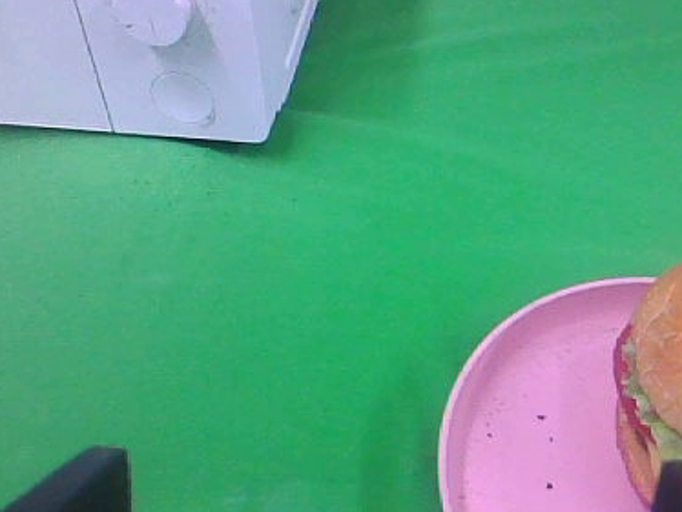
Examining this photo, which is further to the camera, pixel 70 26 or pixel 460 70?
pixel 460 70

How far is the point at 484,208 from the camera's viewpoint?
1.694ft

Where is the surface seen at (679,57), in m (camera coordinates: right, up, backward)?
(0.227, 0.133, -0.605)

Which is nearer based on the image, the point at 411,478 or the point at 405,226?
the point at 411,478

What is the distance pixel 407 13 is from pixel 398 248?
22.1cm

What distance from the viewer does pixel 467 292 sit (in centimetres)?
47.7

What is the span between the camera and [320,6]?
65.1cm

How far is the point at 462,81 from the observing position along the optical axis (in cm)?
59.2

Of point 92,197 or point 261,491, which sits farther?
point 92,197

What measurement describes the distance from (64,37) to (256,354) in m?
0.196

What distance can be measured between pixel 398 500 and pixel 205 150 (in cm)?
25.0

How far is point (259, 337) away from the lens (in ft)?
1.515

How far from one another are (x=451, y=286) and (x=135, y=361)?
16.5 centimetres

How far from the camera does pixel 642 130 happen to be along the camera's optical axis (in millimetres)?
558

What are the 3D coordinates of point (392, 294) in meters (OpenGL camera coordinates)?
(0.027, -0.020, -0.477)

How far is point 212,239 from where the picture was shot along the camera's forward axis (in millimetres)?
505

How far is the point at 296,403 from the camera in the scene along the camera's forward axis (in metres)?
0.436

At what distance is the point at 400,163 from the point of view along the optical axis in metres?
0.542

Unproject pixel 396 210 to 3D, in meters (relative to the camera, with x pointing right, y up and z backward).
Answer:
(0.032, 0.026, -0.517)

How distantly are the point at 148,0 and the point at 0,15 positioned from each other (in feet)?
0.301

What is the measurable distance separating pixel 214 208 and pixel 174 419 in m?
0.136
